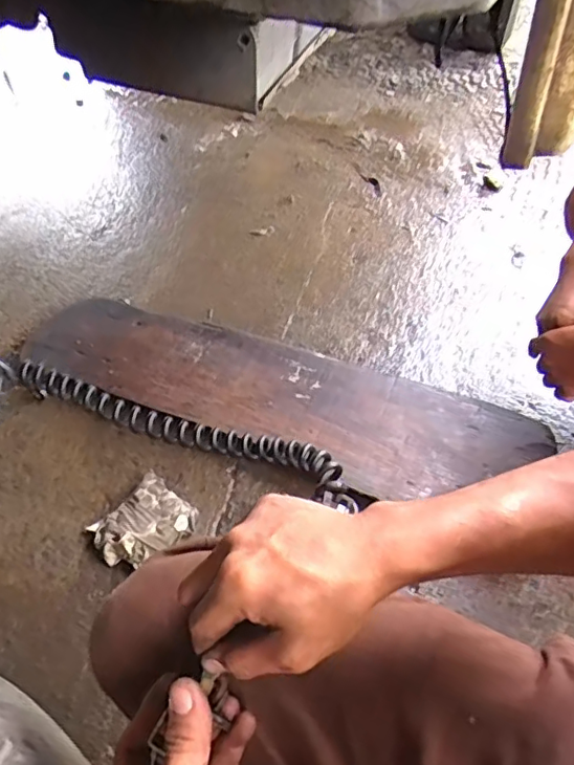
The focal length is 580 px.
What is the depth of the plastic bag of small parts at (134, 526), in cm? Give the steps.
Endpoints: (103, 562), (178, 496)
Real size ≈ 14.4 cm
Apparent size = √((178 - 103)² + (562 - 496)²) = 100 px
Distance from the camera = focal length × real size / apparent size = 580 × 14.4 / 100 = 83.5 cm
